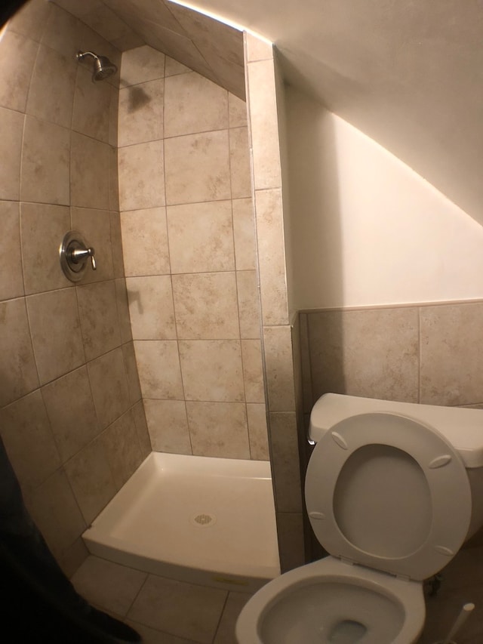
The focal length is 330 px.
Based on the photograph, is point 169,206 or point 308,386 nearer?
point 308,386

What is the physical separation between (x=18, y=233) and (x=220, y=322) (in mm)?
832

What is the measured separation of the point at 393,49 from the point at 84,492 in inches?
61.9

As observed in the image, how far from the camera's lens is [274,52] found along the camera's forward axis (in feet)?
2.64

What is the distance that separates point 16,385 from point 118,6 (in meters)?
1.31

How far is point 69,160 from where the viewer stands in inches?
49.8

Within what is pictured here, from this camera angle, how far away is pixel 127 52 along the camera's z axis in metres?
1.43

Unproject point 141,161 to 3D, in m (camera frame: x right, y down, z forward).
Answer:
(-0.45, -0.72, 1.49)

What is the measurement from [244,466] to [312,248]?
1133 millimetres

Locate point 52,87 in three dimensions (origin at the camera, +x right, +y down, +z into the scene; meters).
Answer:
(-0.67, -0.83, 1.17)

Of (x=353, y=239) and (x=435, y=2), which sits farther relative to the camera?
(x=353, y=239)

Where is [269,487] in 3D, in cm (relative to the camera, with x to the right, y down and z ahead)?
(13, 77, 155)

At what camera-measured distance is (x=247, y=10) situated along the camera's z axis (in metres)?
0.68

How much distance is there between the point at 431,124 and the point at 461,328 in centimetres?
61

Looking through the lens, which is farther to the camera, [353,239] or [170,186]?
[170,186]

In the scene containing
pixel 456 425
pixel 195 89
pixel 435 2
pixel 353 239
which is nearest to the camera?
pixel 435 2

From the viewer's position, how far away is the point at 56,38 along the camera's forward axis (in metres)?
1.16

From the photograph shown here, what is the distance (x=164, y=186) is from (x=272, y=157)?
2.62ft

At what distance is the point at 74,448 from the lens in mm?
1238

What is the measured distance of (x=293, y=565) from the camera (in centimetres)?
107

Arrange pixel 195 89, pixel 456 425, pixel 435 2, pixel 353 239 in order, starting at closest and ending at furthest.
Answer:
pixel 435 2, pixel 456 425, pixel 353 239, pixel 195 89

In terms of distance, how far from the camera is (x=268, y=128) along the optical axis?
2.71 feet

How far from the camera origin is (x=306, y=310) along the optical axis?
1.09 meters
